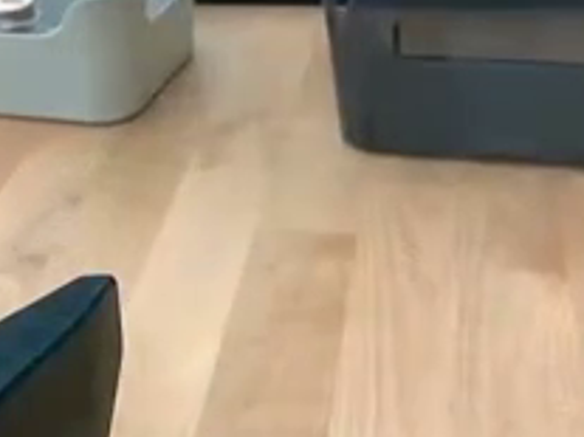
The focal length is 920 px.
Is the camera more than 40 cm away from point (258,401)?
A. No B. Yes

A. No

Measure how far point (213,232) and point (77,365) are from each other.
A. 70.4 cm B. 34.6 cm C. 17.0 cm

B. 34.6 cm

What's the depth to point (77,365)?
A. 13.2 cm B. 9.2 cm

B. 9.2 cm

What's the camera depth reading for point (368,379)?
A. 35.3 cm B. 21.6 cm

A. 35.3 cm

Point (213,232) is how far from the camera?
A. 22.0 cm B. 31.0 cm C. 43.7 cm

C. 43.7 cm

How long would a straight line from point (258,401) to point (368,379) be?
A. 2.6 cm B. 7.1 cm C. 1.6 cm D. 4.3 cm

D. 4.3 cm

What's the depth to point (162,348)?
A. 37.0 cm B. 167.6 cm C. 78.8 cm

A. 37.0 cm

